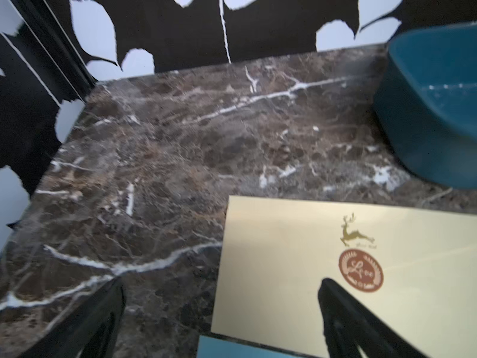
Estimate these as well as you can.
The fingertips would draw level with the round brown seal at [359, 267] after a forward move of 4.8 centimeters.
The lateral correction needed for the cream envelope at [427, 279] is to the right.
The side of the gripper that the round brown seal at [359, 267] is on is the right.
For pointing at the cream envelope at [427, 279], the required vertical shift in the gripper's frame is down.
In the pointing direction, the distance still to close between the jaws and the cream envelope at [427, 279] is 3.7 centimeters.
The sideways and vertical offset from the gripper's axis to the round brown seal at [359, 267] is 11.3 centimeters to the right and 4.6 centimeters down.
